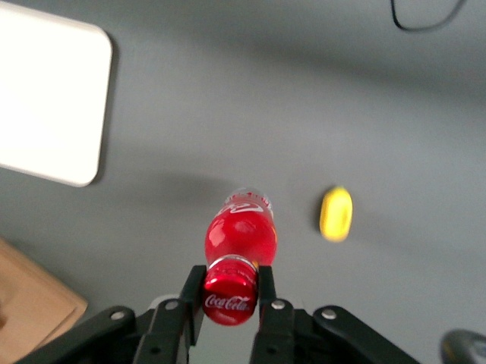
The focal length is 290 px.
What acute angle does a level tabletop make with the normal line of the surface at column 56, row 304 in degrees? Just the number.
0
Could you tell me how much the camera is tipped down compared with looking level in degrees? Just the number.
75
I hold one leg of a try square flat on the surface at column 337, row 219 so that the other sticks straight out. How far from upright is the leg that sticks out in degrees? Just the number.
4
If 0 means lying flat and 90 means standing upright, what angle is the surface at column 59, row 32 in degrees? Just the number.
1
